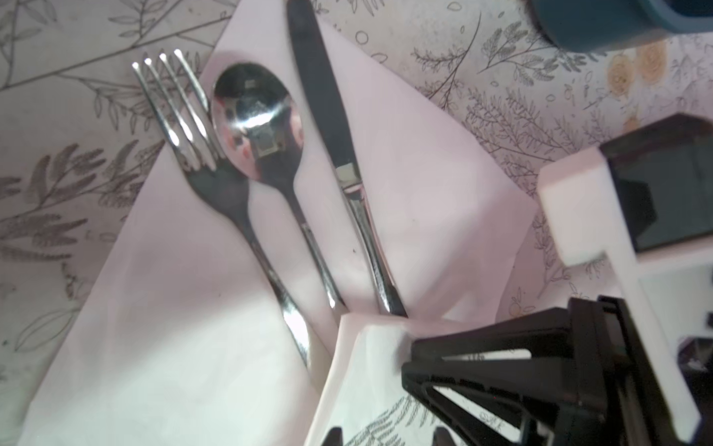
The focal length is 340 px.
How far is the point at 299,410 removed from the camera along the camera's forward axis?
6.58 inches

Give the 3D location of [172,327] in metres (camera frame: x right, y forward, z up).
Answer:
(-0.077, 0.148, -0.042)

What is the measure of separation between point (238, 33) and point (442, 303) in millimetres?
159

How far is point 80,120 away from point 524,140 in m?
0.221

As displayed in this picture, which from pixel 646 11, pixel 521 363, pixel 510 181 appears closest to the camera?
pixel 521 363

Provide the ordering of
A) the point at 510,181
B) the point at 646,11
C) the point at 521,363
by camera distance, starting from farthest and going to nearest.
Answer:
the point at 510,181 → the point at 646,11 → the point at 521,363

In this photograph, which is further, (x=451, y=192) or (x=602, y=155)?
(x=451, y=192)

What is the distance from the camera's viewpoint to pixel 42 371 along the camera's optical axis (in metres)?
0.137

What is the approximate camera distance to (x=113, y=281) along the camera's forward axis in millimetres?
142

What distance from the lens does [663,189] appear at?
0.087m

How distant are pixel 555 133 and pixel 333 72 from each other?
15.3 centimetres

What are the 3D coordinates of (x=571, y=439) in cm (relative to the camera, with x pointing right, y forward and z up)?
(7.7, 10.7, -7.2)

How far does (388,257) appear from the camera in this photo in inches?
7.03

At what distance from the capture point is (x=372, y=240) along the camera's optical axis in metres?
0.175

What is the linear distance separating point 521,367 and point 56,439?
187 mm

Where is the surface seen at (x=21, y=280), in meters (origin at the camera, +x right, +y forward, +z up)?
(-0.121, 0.135, -0.020)

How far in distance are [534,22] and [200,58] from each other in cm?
19.0

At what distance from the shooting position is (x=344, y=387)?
15.9cm

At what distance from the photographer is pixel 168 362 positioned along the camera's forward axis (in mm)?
148

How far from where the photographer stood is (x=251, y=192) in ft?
0.513

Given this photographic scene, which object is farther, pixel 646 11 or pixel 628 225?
pixel 646 11

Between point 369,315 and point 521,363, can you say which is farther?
point 369,315
